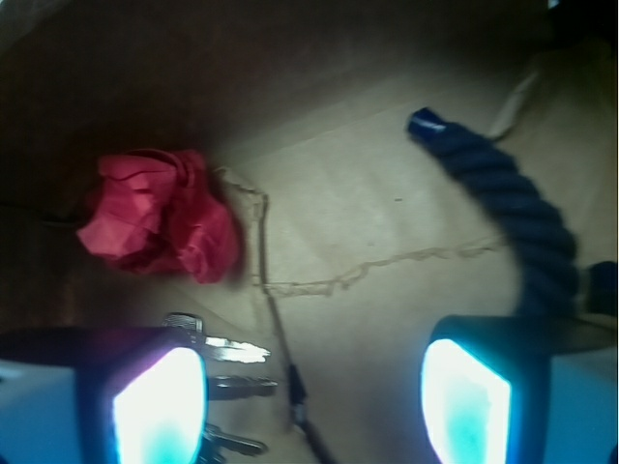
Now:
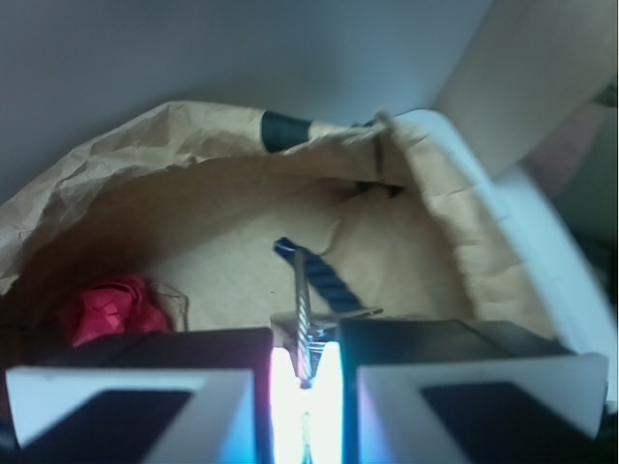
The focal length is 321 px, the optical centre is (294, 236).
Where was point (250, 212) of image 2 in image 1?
[370, 72]
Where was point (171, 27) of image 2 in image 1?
out of view
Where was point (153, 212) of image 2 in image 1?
[222, 55]
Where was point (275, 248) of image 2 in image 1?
[409, 128]
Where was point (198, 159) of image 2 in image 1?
out of view
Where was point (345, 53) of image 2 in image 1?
out of view
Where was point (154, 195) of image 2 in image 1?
[222, 18]
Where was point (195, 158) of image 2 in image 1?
out of view
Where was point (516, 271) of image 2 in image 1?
out of view
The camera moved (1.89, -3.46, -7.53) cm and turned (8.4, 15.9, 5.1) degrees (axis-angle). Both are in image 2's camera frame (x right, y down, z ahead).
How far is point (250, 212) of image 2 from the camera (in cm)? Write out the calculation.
In image 1: (370, 72)
Lens distortion: small
Corrected for the turn = (370, 72) rotated by (-8.4, -15.9, -5.1) degrees = (266, 129)
Parallax in y = 129 - 212 = -83 px
Pixels from centre = 129 - 236 = -107 px
Depth = (focal length × move down - pixels from centre × move ahead) / parallax = (321 × (-3.46) - (-107) × (-7.53)) / (-83) = (-1110.66 - 805.71) / (-83) = -1916.37 / (-83) = 23.1 cm
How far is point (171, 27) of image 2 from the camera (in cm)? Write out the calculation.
In image 1: out of view, so can't triangulate
Estimated depth ≈ 12.1 cm
